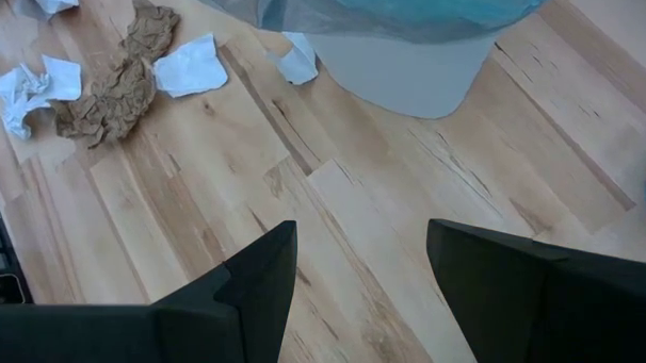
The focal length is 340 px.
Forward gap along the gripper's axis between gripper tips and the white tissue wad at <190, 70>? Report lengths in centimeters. Estimated 33.3 cm.
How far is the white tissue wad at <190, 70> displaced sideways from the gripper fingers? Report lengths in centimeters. For the white tissue wad at <190, 70>: 17.9 cm to the left.
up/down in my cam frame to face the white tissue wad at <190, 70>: Up, in its own frame.
